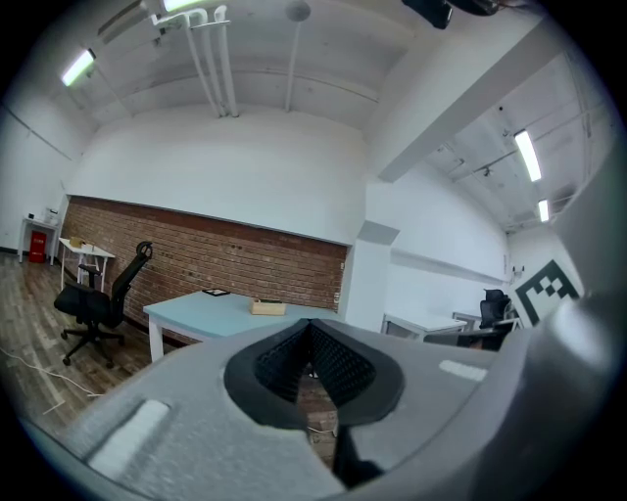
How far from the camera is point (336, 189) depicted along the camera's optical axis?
1.476m

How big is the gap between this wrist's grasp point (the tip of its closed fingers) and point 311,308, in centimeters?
132.0

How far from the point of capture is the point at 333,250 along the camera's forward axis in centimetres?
153.0

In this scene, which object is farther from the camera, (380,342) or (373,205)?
(373,205)

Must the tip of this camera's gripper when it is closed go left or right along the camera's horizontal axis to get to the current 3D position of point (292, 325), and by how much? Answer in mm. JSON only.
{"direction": "left", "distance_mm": 22}

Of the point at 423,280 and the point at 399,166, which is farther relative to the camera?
the point at 423,280

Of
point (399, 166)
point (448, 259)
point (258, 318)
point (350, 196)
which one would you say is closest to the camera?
point (258, 318)

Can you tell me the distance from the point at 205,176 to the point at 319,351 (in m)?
1.757

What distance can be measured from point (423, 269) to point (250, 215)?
7.301 ft

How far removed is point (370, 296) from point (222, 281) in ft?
4.664

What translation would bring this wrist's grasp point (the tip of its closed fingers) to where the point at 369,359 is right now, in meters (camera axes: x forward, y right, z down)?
(-0.054, 0.018, -0.003)

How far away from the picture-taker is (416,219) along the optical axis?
66.33 inches

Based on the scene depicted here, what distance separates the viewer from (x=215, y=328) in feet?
1.806

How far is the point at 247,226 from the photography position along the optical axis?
4.543ft

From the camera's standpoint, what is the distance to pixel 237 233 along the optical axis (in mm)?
1358

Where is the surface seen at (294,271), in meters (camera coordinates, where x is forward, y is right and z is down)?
(1.420, -0.173, 0.220)

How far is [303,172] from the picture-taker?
142.5 centimetres

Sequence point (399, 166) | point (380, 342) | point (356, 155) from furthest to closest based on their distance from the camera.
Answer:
1. point (356, 155)
2. point (399, 166)
3. point (380, 342)

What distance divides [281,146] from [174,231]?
1.469 meters

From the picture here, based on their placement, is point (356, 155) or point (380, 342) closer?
point (380, 342)

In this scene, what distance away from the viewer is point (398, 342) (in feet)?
0.223

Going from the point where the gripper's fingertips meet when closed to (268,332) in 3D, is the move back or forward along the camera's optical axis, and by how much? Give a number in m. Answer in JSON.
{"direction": "back", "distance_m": 0.023}

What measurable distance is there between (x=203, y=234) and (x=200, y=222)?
133 millimetres

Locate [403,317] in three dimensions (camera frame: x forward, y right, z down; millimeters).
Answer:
(1595, 1143, 865)

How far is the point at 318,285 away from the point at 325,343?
139.8 centimetres

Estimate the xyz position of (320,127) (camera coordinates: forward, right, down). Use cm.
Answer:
(157.5, 11.1, -155.0)

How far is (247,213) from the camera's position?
1267mm
